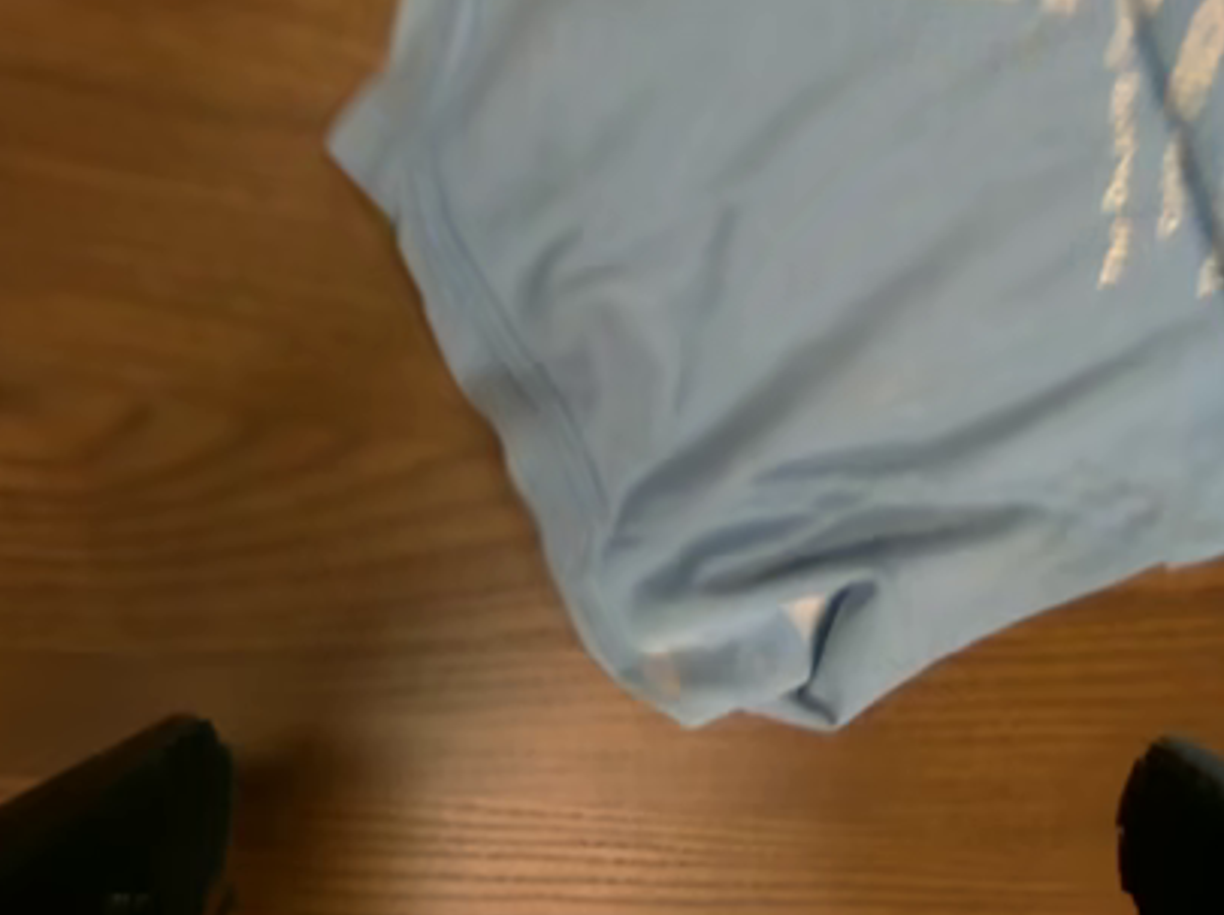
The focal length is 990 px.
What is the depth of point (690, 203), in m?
0.306
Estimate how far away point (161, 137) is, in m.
0.276
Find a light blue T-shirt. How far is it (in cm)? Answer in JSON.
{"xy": [757, 146], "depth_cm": 30.7}
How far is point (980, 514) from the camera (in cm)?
34.2
